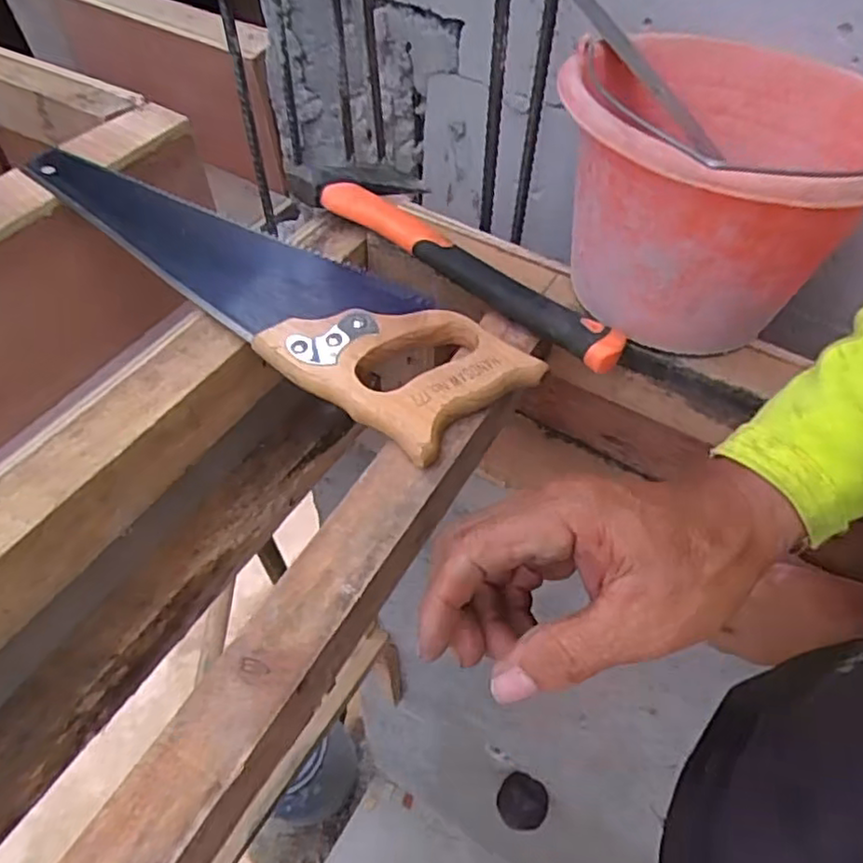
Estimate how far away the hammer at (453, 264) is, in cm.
56.5
